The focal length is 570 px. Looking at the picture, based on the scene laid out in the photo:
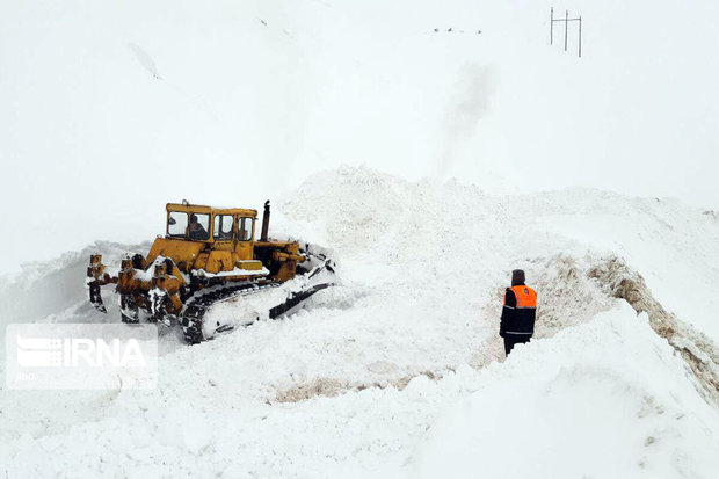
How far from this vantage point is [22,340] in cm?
961

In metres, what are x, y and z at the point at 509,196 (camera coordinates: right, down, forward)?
(5.61, -1.60, 21.20)

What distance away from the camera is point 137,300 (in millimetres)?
9352

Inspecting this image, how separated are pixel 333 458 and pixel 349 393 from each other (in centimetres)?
152

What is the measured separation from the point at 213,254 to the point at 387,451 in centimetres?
595

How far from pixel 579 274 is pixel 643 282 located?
3.85ft

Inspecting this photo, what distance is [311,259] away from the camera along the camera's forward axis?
1295cm

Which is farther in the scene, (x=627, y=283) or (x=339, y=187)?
(x=339, y=187)

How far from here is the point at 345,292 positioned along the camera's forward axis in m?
12.3

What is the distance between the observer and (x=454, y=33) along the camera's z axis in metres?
42.7

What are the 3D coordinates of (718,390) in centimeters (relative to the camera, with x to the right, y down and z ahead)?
(504, 212, 797)

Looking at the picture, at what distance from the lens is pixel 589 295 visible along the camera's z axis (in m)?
10.1

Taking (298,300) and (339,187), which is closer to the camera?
(298,300)

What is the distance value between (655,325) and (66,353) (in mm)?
9440

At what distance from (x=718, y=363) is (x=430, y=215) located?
9.31 meters

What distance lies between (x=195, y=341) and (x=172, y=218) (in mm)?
2514

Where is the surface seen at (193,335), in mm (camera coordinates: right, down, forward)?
(-2641, 1528, 9016)

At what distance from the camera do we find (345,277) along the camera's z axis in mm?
13336

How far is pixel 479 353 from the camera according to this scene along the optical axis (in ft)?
30.8

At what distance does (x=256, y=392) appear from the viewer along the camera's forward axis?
7.49m

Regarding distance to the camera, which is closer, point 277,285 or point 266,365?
point 266,365

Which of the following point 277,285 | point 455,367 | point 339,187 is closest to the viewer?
point 455,367

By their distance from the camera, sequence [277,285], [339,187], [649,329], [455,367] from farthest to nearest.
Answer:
[339,187], [277,285], [455,367], [649,329]
